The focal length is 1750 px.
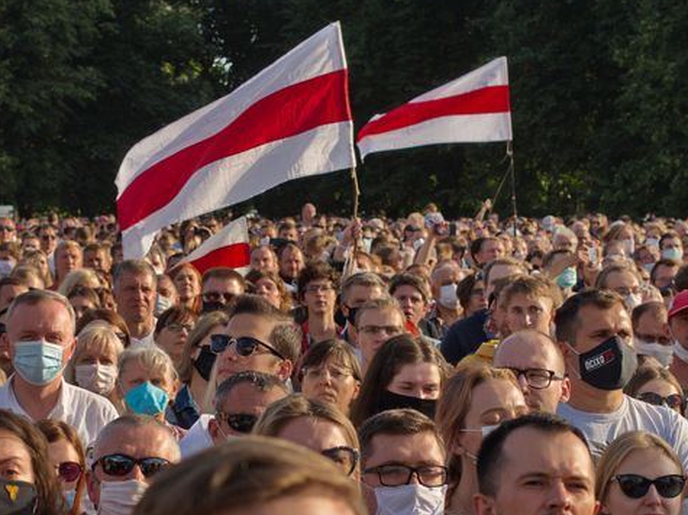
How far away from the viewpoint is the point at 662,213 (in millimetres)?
42830

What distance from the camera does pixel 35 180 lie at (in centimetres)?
5010

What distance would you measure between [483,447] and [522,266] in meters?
6.70

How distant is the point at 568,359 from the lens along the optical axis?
8.21m

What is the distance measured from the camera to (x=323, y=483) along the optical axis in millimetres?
2294

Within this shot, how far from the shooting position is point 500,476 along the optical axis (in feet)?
16.6

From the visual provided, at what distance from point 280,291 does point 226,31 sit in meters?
44.5

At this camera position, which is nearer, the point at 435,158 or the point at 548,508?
the point at 548,508

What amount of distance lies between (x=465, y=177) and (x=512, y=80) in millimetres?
3336

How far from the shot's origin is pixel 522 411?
21.9 feet

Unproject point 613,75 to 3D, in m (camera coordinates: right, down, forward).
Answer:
(7.18, -4.85, 47.22)

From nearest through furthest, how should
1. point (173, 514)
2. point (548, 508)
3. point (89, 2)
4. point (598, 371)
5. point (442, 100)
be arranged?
point (173, 514) < point (548, 508) < point (598, 371) < point (442, 100) < point (89, 2)

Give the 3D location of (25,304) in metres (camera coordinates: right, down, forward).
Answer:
(-1.50, 0.22, 8.18)

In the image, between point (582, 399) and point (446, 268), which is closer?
point (582, 399)

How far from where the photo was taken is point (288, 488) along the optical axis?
88.5 inches

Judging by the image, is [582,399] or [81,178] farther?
[81,178]

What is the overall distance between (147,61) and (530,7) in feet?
40.2

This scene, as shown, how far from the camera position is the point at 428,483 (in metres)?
5.74

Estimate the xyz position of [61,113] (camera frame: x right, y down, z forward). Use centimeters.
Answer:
(-817, -417, 5028)

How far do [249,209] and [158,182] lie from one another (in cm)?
4057

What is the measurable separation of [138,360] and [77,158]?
43.6 meters

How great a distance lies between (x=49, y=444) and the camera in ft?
19.9

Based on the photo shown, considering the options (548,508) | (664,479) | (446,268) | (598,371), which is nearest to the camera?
(548,508)
